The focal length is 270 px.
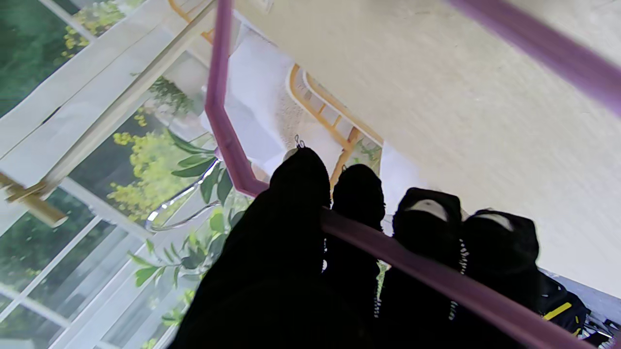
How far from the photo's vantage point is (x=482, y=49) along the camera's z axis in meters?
0.181

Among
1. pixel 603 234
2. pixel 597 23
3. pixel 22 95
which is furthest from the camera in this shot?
pixel 22 95

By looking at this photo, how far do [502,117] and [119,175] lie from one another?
600 mm

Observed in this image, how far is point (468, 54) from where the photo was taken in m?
0.191

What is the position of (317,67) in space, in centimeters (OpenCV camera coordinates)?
(-0.1, -15.6, 38.1)

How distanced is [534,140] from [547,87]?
0.059 meters

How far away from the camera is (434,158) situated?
0.361 m

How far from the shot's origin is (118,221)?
499 mm

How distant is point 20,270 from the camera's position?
1.470 feet

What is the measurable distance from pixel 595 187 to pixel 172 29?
2.215 ft

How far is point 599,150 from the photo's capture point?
0.592 feet

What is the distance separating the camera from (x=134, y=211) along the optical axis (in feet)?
1.657

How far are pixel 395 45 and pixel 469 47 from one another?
0.069 meters

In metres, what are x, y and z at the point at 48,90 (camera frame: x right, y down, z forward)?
(-0.493, -0.156, 0.477)

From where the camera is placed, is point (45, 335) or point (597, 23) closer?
point (597, 23)

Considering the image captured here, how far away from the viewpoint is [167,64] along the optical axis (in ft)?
1.711

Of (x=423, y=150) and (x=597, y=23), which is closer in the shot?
(x=597, y=23)

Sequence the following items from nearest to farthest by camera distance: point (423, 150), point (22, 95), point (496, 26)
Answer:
point (496, 26)
point (423, 150)
point (22, 95)

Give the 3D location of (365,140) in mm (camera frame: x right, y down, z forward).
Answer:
(90, -67, 503)

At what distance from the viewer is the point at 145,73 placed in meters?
0.511

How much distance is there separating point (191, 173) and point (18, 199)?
11.23 inches

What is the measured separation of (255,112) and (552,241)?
52.6 cm

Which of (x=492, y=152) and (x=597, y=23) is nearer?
(x=597, y=23)
